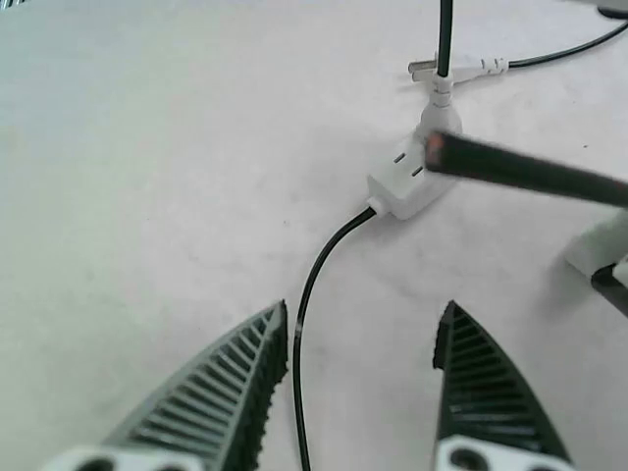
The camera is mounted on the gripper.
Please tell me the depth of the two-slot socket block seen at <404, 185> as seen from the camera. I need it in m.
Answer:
0.21 m
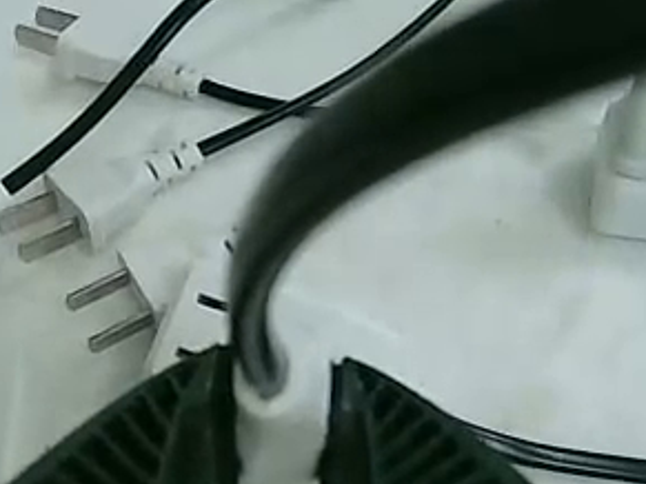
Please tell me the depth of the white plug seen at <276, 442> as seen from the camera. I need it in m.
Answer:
0.12 m
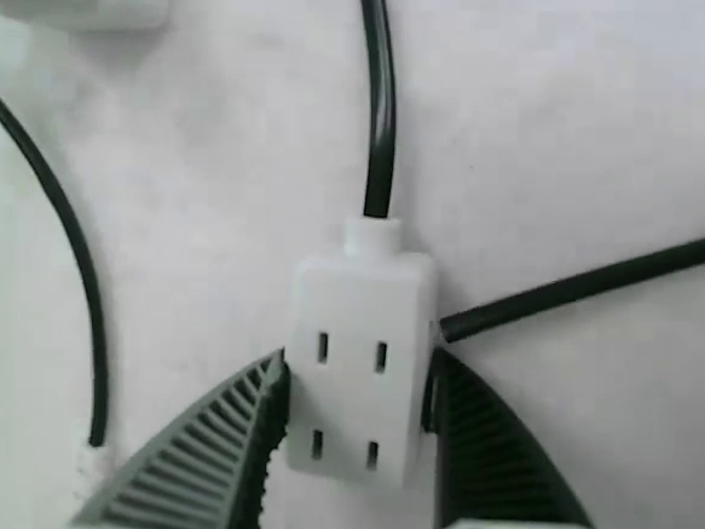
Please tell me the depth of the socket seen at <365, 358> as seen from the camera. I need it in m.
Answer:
0.11 m
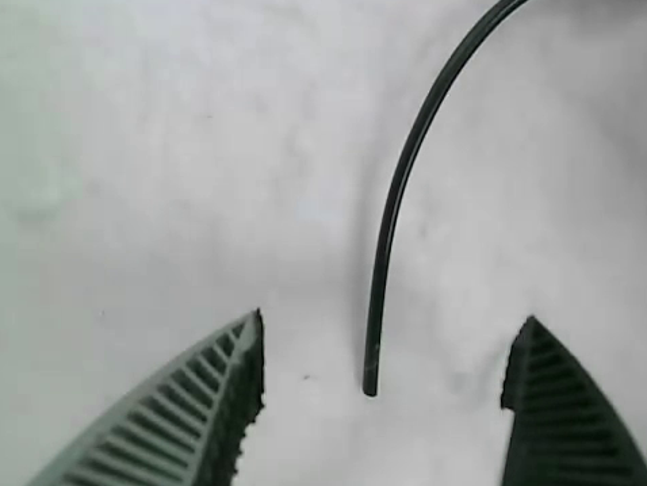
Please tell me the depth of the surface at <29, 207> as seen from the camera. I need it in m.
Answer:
0.17 m
